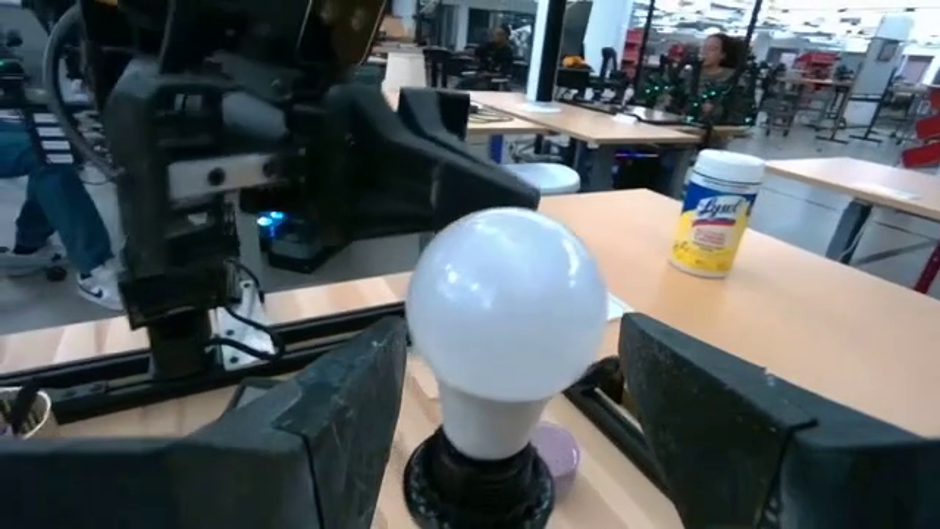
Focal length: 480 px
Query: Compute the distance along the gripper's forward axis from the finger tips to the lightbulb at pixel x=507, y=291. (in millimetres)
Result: 15 mm
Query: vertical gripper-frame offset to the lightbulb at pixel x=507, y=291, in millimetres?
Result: up by 6 mm
